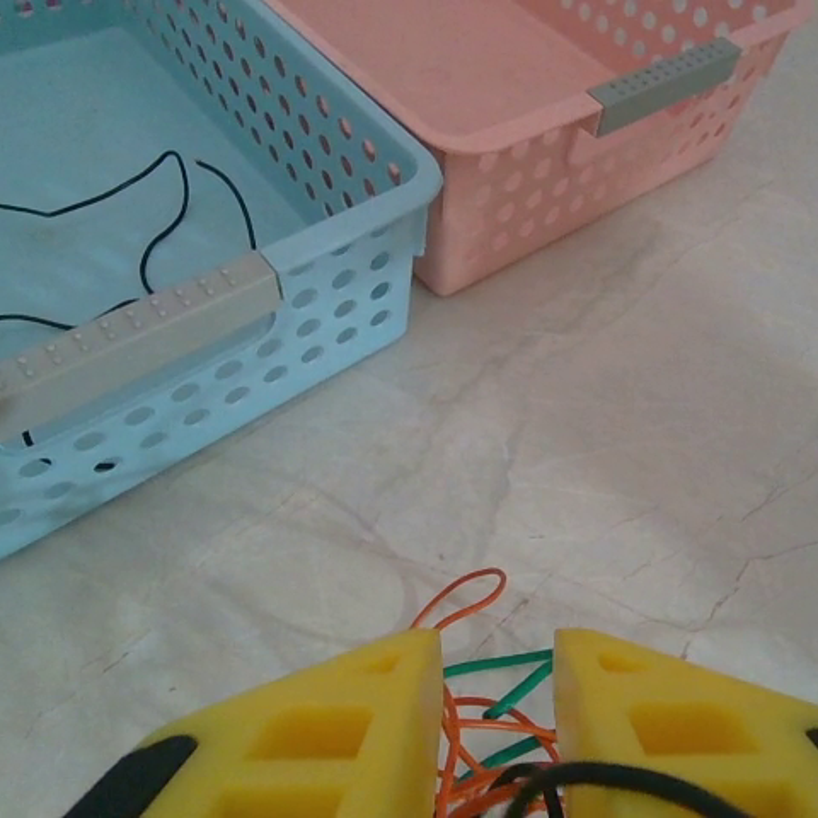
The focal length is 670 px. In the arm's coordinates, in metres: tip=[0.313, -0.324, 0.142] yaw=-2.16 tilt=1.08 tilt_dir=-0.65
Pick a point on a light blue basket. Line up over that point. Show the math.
Light blue basket: pixel (75, 92)
Going straight down, the gripper lands at: (445, 774)
Offset right in the picture ≈ -0.197 m
Offset up in the picture ≈ 0.298 m
Picture right, in the arm's axes = (cos(yaw), sin(yaw)) = (cos(-2.16), sin(-2.16)) = (-0.556, -0.831)
Picture up, in the arm's axes = (-sin(yaw), cos(yaw)) = (0.831, -0.556)
Move = offset right × picture right + offset up × picture up = -0.197 × (-0.556, -0.831) + 0.298 × (0.831, -0.556) = (0.357, -0.002) m
Target = tip + move = (0.313, -0.324) + (0.357, -0.002) = (0.670, -0.326) m
Distance to move = √(0.357² + (-0.002)²) = 0.357 m
Lined up before the move (within 0.02 m)? 0.357 ≥ 0.02, so no
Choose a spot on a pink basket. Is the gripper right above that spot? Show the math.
Pink basket: pixel (513, 89)
Going straight down, the gripper lands at: (445, 774)
Offset right in the picture ≈ 0.024 m
Offset up in the picture ≈ 0.336 m
Picture right, in the arm's axes = (cos(yaw), sin(yaw)) = (cos(-2.16), sin(-2.16)) = (-0.556, -0.831)
Picture up, in the arm's axes = (-sin(yaw), cos(yaw)) = (0.831, -0.556)
Move = offset right × picture right + offset up × picture up = 0.024 × (-0.556, -0.831) + 0.336 × (0.831, -0.556) = (0.266, -0.207) m
Target = tip + move = (0.313, -0.324) + (0.266, -0.207) = (0.579, -0.531) m
Distance to move = √(0.266² + (-0.207)²) = 0.337 m
Lined up (within 0.02 m)? 0.337 ≥ 0.02, so no
